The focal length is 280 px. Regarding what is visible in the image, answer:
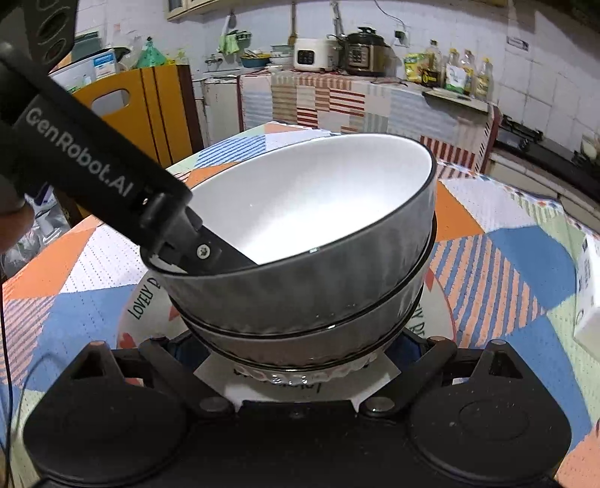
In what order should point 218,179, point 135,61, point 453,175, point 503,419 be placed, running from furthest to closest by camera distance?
point 135,61
point 453,175
point 218,179
point 503,419

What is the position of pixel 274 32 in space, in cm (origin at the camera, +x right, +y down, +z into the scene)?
(-13.9, -155.6, 142.0)

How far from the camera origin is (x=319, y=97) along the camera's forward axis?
117.5 cm

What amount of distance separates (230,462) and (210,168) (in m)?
0.442

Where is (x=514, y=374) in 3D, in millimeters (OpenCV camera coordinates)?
(68, 34, 62)

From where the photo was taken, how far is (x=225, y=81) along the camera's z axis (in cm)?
142.5

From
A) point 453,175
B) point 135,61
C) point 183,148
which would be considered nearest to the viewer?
point 453,175

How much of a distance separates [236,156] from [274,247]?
332mm

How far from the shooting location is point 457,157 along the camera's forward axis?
0.958m

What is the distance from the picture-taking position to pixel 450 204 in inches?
12.60

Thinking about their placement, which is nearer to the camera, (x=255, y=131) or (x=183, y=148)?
(x=255, y=131)

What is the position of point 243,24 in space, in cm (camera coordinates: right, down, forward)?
(-37.3, -174.8, 147.6)

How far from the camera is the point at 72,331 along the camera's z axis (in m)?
0.202

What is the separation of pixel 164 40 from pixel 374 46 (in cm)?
174.8

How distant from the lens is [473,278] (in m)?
0.229

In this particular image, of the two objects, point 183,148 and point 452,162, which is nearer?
point 183,148

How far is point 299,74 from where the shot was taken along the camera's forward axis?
120.9cm

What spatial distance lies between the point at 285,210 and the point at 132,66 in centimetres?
239.8

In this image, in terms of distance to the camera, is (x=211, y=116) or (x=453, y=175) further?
(x=211, y=116)

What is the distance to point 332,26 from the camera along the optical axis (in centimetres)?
121.0

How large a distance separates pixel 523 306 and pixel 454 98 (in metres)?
1.041

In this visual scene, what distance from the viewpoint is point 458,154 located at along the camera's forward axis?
3.107 feet

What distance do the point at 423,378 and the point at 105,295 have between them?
28.2 cm
